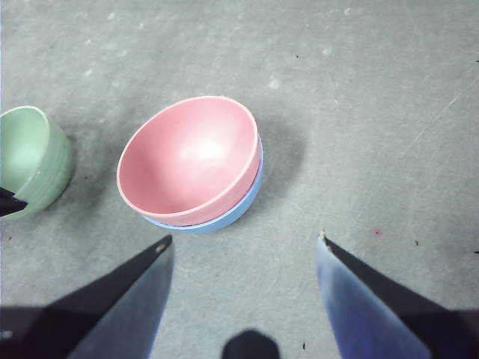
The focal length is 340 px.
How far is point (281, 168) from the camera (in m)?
0.405
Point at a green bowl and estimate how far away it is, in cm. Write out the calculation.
Position in the image: (34, 136)
Endpoints: (36, 108), (36, 212)
Size in the image = 212 - 108 = 104 px
Real size: about 13.1 cm
Distance = focal length * real size / size in the image = 340 * 13.1 / 104 = 42.8 cm
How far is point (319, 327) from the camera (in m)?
0.318
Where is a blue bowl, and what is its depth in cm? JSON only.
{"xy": [228, 217], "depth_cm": 31.7}
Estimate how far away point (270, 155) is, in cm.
41.7
